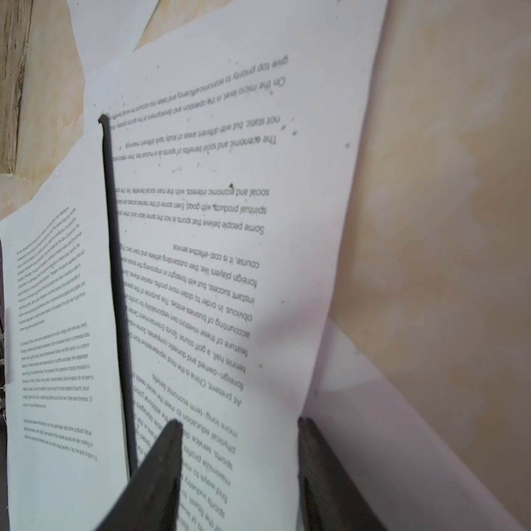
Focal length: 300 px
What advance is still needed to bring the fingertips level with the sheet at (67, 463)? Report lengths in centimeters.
approx. 6.9 centimetres
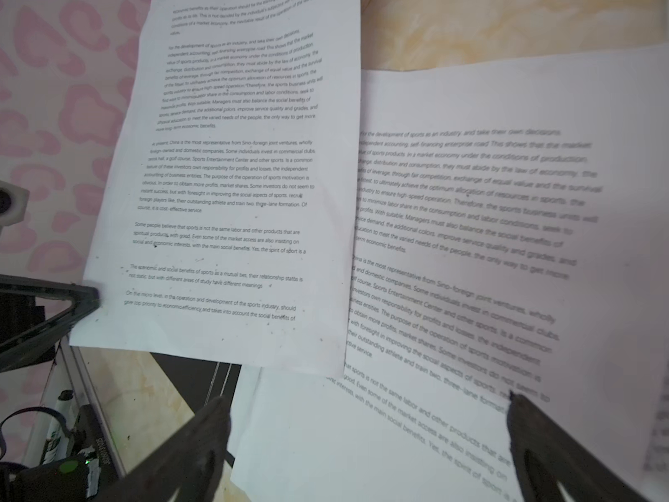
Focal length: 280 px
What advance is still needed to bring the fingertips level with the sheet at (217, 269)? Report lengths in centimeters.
approx. 12.4 centimetres
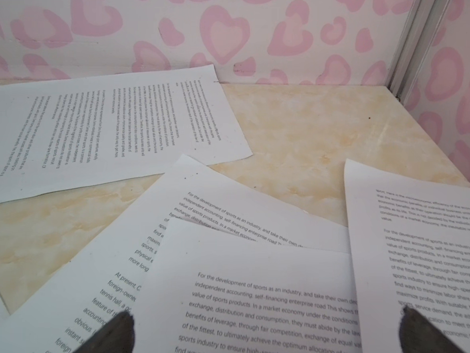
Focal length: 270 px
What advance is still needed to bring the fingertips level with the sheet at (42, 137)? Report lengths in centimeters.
approx. 21.8 centimetres
